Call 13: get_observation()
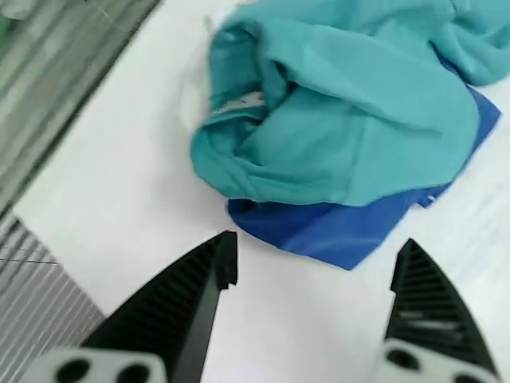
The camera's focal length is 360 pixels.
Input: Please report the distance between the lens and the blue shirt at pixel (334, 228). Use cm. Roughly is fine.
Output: 24 cm
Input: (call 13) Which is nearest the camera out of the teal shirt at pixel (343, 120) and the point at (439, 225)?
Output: the teal shirt at pixel (343, 120)
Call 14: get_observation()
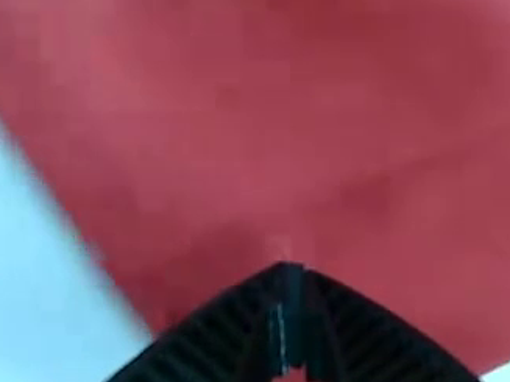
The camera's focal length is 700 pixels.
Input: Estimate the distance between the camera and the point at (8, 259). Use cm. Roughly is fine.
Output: 16 cm
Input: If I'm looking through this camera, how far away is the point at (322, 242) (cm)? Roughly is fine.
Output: 14 cm
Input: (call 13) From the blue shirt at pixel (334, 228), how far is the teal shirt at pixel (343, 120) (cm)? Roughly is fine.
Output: 8 cm
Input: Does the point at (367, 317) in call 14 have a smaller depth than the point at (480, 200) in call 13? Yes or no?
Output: yes
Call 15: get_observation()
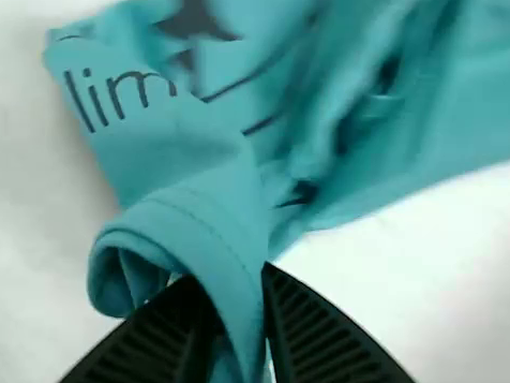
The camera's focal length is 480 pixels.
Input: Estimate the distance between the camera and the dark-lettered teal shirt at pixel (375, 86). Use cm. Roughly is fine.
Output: 21 cm
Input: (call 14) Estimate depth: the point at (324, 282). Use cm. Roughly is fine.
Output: 12 cm
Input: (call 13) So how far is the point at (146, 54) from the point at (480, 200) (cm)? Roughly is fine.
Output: 36 cm
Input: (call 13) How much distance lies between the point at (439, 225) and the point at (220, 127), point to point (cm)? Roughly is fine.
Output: 17 cm
